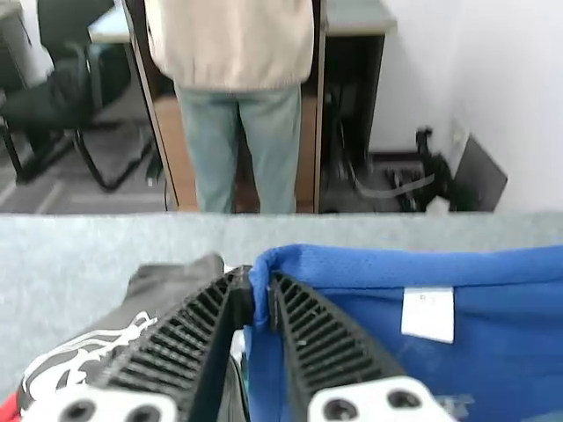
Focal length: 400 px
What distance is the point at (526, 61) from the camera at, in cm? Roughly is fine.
116 cm

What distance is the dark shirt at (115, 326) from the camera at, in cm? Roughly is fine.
42 cm

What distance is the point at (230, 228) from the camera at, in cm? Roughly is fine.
63 cm

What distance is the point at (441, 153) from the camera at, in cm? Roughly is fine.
179 cm

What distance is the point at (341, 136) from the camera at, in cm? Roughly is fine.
198 cm

